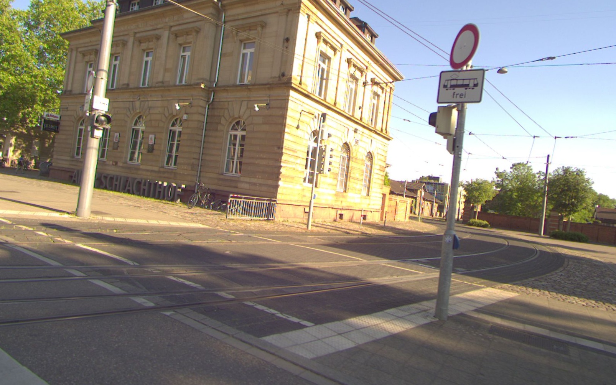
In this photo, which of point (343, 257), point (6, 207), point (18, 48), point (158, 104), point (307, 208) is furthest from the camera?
point (18, 48)

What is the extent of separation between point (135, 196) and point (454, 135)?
1898 centimetres

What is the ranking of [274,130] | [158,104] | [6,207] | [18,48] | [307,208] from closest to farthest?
[6,207] < [274,130] < [307,208] < [158,104] < [18,48]

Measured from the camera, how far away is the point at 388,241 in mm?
15328

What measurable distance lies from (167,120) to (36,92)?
28875mm

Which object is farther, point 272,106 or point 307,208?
point 307,208

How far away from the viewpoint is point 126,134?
22753 mm

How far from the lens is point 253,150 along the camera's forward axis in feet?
58.5

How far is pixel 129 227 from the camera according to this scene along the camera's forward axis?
10242 mm

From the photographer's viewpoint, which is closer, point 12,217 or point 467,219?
point 12,217

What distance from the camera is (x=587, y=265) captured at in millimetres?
15998

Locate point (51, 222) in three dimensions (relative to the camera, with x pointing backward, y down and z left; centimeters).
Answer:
(-937, 71, 623)

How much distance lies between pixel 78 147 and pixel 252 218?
17469 mm

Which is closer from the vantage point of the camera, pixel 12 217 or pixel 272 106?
pixel 12 217

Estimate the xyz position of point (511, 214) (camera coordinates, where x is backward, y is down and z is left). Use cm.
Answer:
(-5967, 331, -3250)

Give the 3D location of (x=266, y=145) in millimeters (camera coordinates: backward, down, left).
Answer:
(-17471, -2063, 1935)

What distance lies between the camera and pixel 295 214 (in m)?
18.1

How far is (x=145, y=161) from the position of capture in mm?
21441

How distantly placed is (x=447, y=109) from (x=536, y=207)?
222 ft

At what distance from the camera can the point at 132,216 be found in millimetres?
12455

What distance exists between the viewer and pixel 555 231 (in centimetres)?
4660

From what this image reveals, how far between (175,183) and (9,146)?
43121mm

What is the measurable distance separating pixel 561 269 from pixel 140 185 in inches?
807
